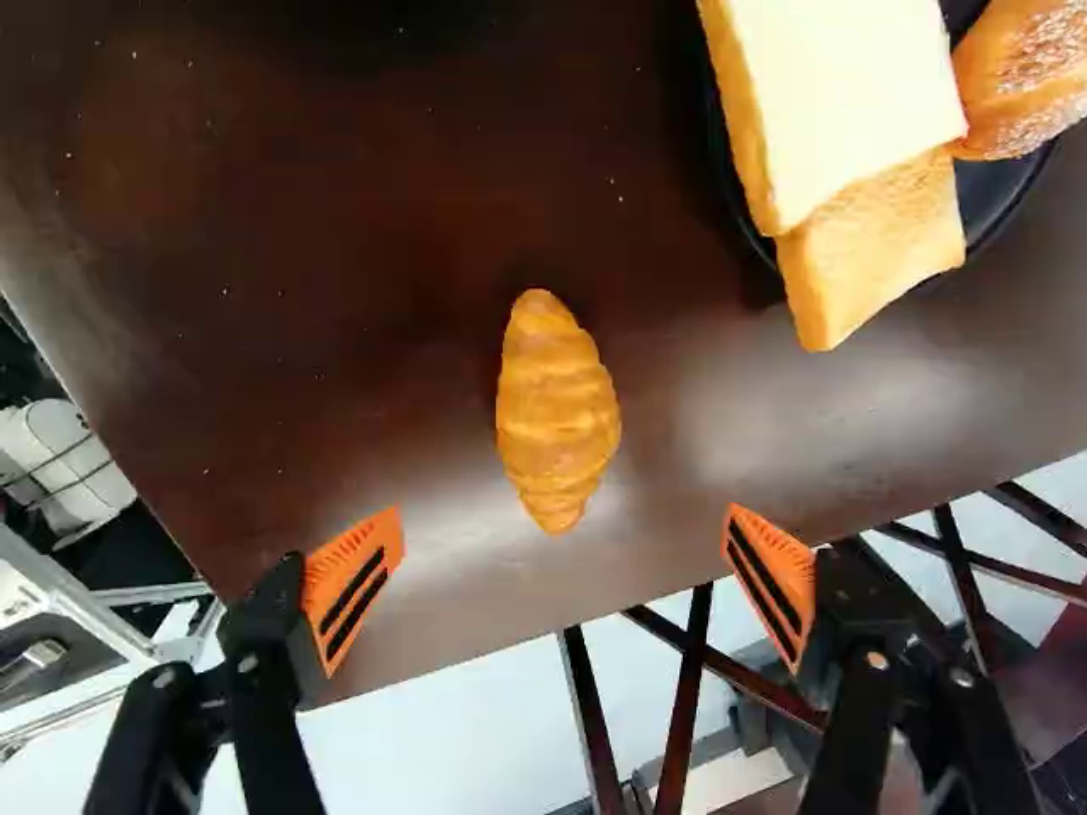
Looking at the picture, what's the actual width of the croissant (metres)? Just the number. 0.063
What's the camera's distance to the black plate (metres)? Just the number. 0.232
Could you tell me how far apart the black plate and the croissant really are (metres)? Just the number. 0.313
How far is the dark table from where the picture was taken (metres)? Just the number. 0.179
